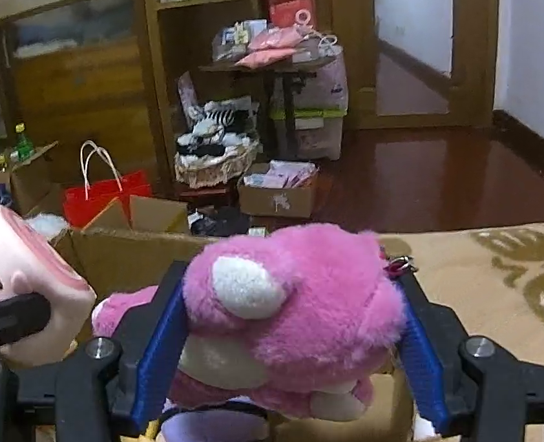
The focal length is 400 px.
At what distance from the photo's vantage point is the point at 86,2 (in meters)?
1.195

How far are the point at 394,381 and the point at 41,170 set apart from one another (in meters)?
1.260

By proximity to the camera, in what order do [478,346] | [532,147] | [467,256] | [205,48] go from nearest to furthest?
[478,346] → [467,256] → [205,48] → [532,147]

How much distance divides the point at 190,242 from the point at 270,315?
0.151 metres

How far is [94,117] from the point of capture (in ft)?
4.541

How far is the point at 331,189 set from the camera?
146.2cm

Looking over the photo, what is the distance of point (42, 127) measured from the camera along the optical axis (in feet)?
4.638

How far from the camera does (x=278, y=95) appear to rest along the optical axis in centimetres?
149.9

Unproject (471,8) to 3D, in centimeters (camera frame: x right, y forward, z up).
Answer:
(96.5, 154.3, 99.9)

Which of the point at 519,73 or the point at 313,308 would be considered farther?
the point at 519,73

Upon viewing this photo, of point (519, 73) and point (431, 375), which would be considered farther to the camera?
point (519, 73)

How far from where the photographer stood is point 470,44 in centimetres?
164.4

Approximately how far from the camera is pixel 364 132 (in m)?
1.946

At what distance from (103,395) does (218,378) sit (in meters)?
0.058

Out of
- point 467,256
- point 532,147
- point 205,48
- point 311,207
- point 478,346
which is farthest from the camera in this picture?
point 532,147

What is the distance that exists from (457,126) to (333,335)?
6.879 ft

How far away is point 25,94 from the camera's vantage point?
134.5 cm

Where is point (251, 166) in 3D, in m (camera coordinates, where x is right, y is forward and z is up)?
(-0.070, 1.352, 0.185)

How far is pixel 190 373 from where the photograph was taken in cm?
12.8

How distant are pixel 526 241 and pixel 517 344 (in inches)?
5.92

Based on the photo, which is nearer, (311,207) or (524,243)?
(524,243)

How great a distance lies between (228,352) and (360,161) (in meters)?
1.619

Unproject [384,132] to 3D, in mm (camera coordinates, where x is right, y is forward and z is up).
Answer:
(570, 1929, 442)
